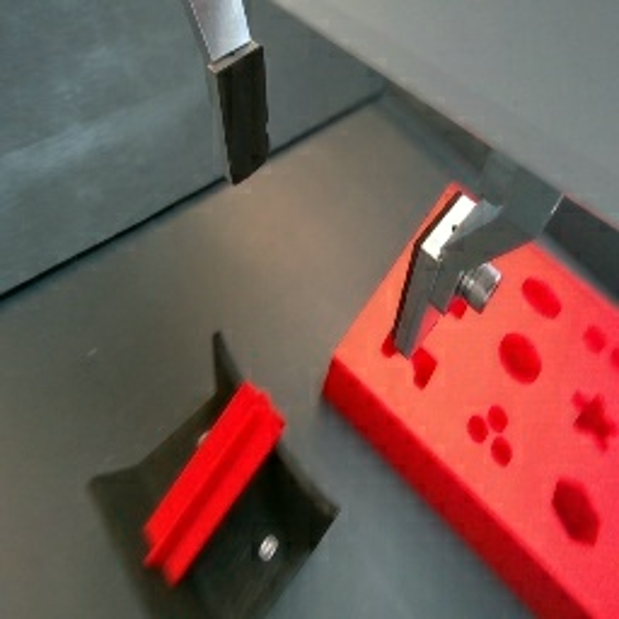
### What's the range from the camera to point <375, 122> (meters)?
About 0.538 meters.

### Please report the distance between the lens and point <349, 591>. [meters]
About 0.269 meters.

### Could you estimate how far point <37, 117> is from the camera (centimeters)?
About 33.2 centimeters.

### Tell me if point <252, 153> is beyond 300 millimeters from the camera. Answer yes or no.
No.

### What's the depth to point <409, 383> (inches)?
About 11.6 inches.

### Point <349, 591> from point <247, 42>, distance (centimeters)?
About 26.7 centimeters.

